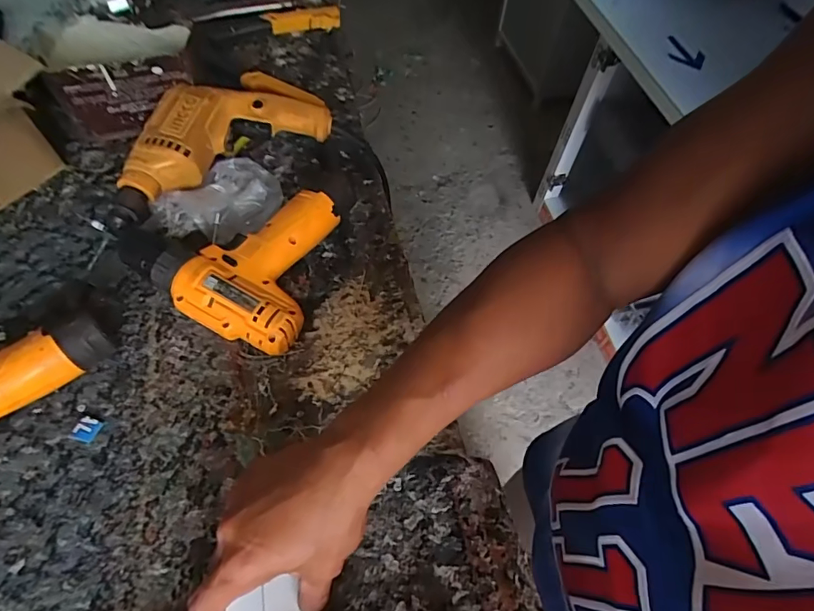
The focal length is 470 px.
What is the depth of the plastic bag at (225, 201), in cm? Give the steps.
Edge pixels: (167, 235), (270, 173)
Actual size ~ 12.8 cm
Apparent size = sqrt((270 - 167)**2 + (235 - 173)**2) = 120 px
Distance from the camera = focal length * actual size / apparent size = 470 * 12.8 / 120 = 50.1 cm
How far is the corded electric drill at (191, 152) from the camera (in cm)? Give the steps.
Edge pixels: (111, 212), (331, 113)
Actual size ~ 27.1 cm
Apparent size = sqrt((331 - 111)**2 + (212 - 113)**2) = 241 px
Distance from the camera = focal length * actual size / apparent size = 470 * 27.1 / 241 = 52.9 cm
